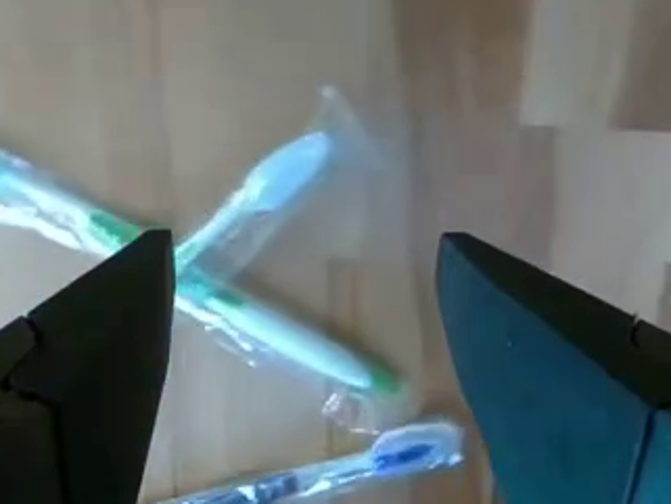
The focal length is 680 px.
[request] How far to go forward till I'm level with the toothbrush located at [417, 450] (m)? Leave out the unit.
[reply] 0.089
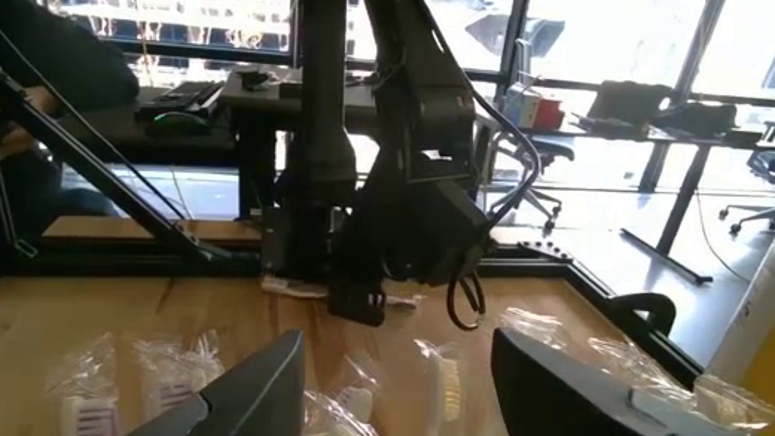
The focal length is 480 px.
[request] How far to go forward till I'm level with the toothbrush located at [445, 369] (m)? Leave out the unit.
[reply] 0.099
